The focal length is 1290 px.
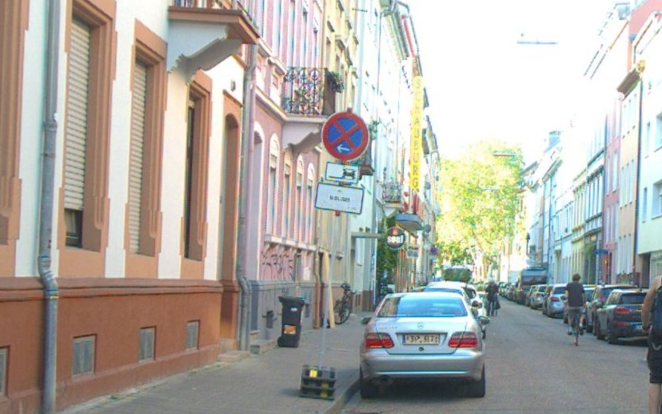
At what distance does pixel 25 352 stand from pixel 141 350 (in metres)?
3.99

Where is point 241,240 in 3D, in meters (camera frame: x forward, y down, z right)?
(22.09, 0.55, -1.49)

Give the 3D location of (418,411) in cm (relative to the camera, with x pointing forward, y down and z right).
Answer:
(1548, 235, 105)

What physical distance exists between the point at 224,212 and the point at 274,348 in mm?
3782

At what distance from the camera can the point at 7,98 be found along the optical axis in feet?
37.1

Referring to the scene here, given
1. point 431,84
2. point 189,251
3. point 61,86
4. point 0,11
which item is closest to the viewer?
point 0,11

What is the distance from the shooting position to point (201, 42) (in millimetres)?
16754

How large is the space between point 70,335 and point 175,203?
4.67 m

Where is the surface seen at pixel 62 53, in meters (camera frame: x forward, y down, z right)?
(12.35, -1.33, -2.43)

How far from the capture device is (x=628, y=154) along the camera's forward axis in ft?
207

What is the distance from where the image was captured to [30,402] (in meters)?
11.5

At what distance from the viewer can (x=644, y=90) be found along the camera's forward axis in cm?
5810

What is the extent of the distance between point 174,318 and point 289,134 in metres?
10.2

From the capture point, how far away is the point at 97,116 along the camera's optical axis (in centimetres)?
1409

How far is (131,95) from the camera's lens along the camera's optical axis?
49.1ft

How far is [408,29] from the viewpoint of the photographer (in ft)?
228

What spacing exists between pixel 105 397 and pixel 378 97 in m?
39.9

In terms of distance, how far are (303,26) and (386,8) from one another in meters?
24.5

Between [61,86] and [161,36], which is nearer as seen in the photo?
[61,86]

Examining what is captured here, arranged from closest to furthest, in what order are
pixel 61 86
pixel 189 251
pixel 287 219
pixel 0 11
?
pixel 0 11
pixel 61 86
pixel 189 251
pixel 287 219

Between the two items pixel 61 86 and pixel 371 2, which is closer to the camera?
pixel 61 86

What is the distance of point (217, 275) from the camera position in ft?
65.7

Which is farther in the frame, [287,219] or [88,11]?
[287,219]
